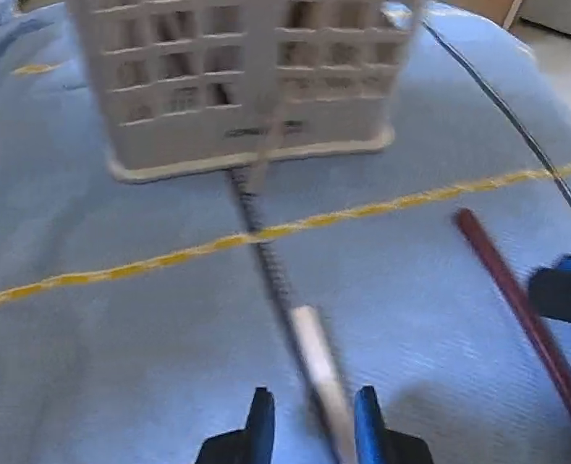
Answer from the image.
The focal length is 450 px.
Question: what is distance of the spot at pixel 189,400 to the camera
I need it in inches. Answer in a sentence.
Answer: The camera is separated from the spot at pixel 189,400 by 5.4 inches.

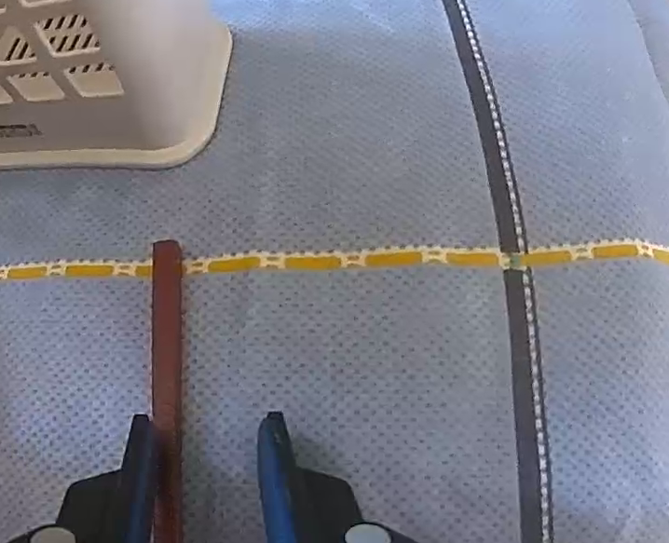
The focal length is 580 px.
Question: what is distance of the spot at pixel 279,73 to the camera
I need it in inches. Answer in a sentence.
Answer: The camera is separated from the spot at pixel 279,73 by 6.9 inches.

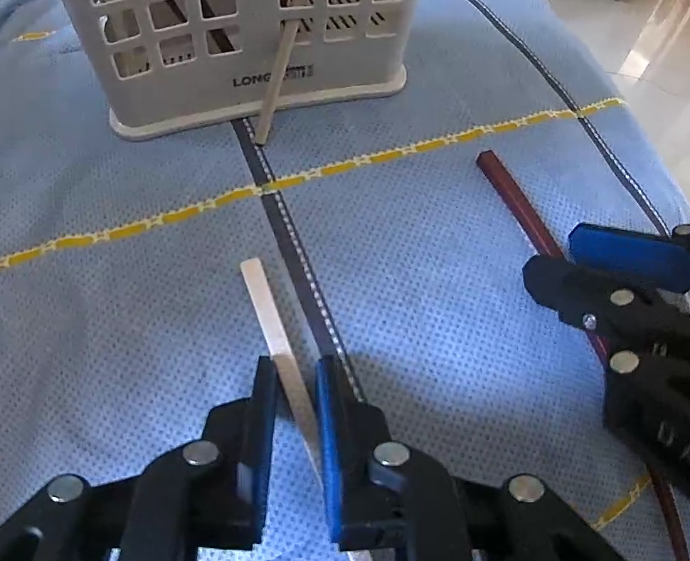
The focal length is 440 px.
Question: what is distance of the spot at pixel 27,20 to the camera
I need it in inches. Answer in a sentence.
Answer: The camera is separated from the spot at pixel 27,20 by 7.1 inches.

